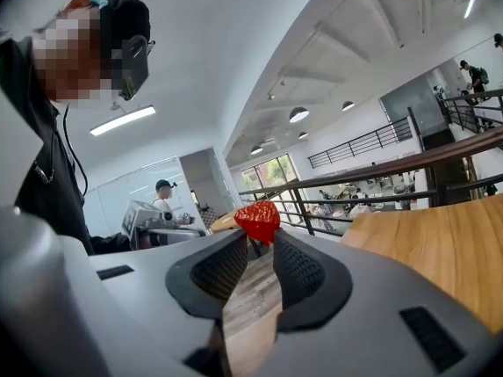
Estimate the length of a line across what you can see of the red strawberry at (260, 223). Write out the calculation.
True span ≈ 3.6 cm
Opposite edges: (251, 205), (270, 243)
Span in the image = √((270 - 251)² + (243 - 205)²) = 42 px
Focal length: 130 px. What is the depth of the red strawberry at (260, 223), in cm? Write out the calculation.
Depth = focal length × true span / span in the image = 130 × 3.6 / 42 = 11.1 cm
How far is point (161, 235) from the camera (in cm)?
18.9
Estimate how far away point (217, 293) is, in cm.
6.2
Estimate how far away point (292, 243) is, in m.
0.08
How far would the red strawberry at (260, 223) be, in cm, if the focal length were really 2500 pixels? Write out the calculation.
Depth = focal length × true span / span in the image = 2500 × 3.6 / 42 = 214.3 cm
